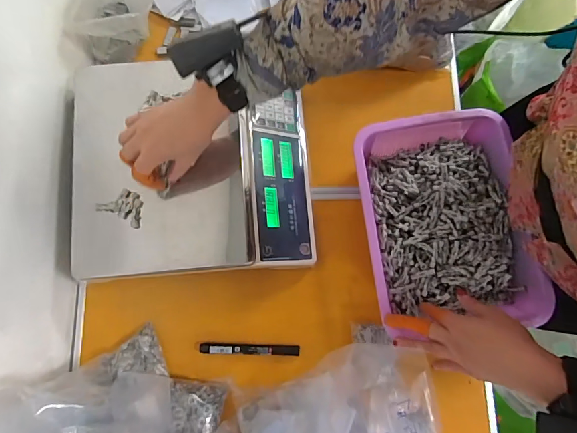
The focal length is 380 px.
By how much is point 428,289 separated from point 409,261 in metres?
0.044

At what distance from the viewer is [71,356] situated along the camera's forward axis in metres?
0.535

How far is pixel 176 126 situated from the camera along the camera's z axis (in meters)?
0.413

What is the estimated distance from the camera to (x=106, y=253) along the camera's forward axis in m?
0.478

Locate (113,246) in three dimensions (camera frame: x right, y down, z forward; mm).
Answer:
(-220, 38, 480)

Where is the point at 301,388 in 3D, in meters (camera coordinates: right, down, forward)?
(0.017, 0.224, 0.497)

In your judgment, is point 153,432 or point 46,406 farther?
point 153,432

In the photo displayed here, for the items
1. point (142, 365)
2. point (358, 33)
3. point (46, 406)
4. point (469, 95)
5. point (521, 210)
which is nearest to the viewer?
point (358, 33)

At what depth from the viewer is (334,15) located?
34.3cm

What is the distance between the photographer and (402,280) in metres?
0.523

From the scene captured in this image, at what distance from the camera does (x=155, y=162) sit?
43.4 centimetres

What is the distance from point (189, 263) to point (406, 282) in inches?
11.41

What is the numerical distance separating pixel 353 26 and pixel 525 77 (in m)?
0.678

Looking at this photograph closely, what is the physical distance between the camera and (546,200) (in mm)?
410

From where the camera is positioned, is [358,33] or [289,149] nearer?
[358,33]

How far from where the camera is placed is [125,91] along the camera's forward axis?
52.1 centimetres

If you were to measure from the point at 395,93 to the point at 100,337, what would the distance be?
0.597 m

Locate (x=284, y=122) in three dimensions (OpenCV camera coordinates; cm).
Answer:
(-0.7, -14.2, 57.7)

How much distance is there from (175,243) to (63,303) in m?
0.227

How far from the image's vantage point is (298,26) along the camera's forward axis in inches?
13.99

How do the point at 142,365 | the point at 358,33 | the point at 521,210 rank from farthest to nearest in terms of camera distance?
the point at 142,365
the point at 521,210
the point at 358,33

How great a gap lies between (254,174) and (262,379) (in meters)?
0.296

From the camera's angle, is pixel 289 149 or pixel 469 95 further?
pixel 469 95
